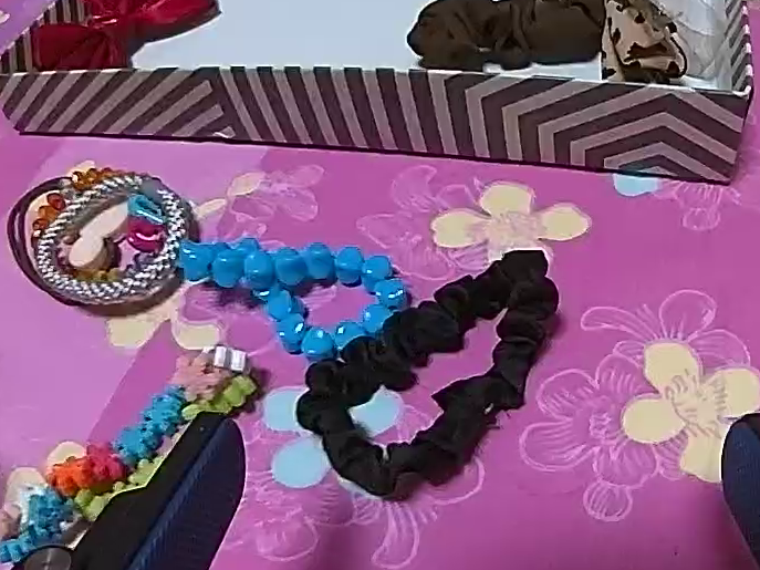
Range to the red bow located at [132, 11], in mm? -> 308
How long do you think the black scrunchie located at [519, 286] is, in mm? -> 65
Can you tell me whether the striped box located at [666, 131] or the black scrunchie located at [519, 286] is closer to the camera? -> black scrunchie
